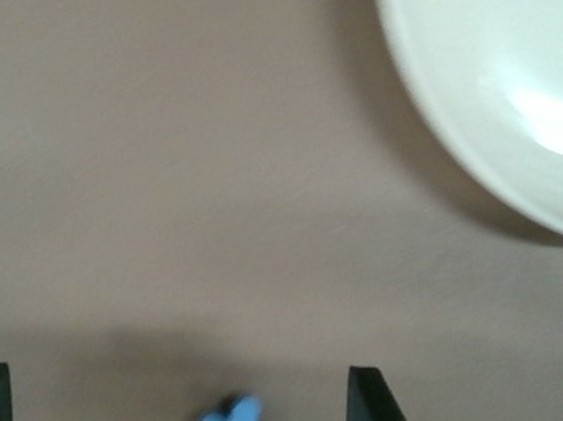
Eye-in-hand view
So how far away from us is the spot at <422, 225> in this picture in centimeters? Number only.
23.4
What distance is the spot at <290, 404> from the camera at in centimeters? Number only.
22.6
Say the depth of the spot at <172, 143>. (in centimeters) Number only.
21.8
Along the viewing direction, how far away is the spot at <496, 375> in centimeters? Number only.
24.0
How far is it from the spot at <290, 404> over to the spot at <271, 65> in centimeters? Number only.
12.1
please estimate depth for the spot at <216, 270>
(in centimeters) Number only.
22.1
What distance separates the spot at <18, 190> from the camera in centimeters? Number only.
20.8
